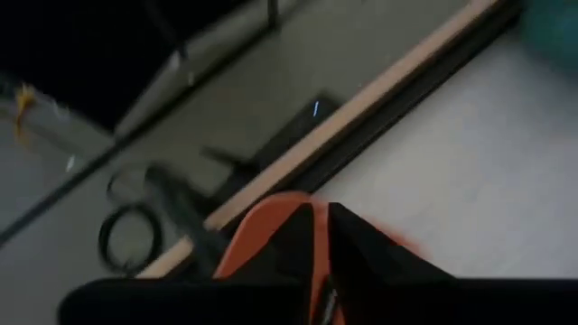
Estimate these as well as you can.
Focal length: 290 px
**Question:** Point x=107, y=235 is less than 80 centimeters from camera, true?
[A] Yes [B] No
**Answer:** [B] No

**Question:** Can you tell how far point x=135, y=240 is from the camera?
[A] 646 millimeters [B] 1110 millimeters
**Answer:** [B] 1110 millimeters

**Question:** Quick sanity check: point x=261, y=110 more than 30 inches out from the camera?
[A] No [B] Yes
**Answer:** [B] Yes

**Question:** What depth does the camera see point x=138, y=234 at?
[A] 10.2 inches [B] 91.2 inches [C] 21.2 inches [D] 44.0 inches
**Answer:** [D] 44.0 inches

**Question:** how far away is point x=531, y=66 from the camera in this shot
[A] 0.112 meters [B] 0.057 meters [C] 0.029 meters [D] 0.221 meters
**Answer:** [D] 0.221 meters

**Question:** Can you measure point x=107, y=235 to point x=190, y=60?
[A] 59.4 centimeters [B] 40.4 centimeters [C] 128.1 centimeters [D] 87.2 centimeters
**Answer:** [D] 87.2 centimeters

